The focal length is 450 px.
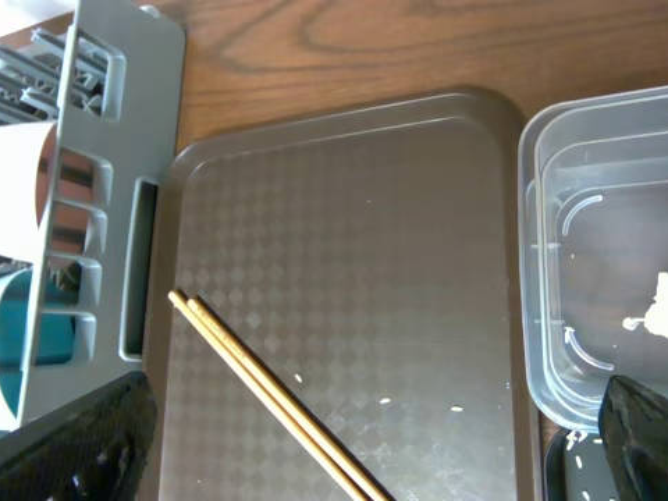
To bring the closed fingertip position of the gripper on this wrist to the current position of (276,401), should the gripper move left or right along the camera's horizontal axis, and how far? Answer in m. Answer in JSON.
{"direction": "left", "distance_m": 0.049}

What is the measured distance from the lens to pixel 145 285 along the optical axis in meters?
0.392

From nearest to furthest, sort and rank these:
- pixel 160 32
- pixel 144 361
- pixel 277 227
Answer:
1. pixel 277 227
2. pixel 144 361
3. pixel 160 32

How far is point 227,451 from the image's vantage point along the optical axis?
0.344 meters

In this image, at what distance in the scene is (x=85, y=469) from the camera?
0.081 m

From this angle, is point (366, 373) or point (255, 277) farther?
point (255, 277)

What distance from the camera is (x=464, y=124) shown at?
0.993 ft

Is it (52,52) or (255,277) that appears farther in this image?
(52,52)

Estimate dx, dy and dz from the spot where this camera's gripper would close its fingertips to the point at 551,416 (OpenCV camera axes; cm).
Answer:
(7.6, 3.0, 7.2)

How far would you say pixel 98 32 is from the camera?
36.5 cm

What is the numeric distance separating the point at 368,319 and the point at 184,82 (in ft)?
0.951

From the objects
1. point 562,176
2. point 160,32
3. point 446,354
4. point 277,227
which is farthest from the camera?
point 160,32

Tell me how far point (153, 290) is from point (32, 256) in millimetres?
88

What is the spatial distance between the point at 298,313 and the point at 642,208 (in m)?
0.234

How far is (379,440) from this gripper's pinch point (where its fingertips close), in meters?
0.220

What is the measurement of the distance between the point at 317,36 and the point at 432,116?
13.1 centimetres

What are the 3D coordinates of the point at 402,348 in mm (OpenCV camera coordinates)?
(46, 65, 297)

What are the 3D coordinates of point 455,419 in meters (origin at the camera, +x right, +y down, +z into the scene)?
(0.076, 0.105, 0.274)

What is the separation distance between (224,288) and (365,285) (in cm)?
12.2

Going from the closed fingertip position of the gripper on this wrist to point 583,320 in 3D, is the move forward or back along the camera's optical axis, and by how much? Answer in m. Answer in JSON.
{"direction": "forward", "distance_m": 0.154}

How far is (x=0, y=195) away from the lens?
318 mm

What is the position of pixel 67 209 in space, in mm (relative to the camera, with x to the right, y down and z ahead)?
(-192, -30, 342)

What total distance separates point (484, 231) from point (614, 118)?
4.54 inches

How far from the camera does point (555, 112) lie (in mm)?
176

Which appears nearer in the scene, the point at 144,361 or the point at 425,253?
the point at 425,253

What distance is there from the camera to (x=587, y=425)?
0.162 metres

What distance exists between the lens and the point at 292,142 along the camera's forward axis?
363mm
